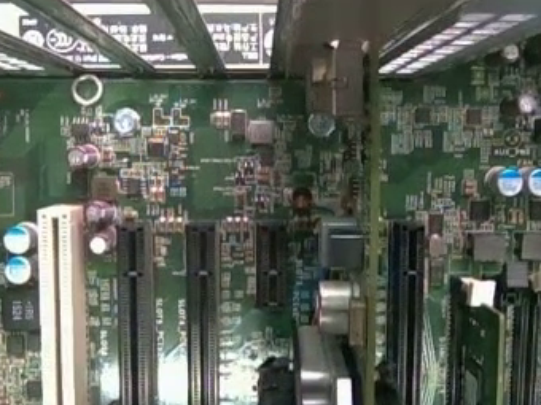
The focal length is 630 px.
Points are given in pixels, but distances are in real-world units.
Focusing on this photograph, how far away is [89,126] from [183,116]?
28 millimetres

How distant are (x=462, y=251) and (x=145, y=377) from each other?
105 mm

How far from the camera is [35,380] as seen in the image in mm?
195

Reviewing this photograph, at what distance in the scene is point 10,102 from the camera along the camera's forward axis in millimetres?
187

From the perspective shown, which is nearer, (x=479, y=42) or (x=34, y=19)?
(x=479, y=42)

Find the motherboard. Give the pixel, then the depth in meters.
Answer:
(226, 200), 0.191 meters

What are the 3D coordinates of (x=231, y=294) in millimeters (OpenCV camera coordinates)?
(-12, 28, 193)

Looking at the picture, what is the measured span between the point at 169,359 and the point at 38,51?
0.322 feet

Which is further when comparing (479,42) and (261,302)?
(261,302)

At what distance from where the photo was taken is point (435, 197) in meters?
0.19

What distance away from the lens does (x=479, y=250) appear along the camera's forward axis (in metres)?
0.19

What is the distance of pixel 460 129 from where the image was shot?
190mm

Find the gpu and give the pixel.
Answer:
(365, 281)

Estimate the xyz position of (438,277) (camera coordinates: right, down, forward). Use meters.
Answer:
(0.052, 0.023, 0.193)

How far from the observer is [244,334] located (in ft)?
0.64

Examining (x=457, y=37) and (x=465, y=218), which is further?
(x=465, y=218)

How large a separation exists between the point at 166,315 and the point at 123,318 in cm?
1.3

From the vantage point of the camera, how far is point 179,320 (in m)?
0.19

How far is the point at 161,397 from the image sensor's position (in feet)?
0.64
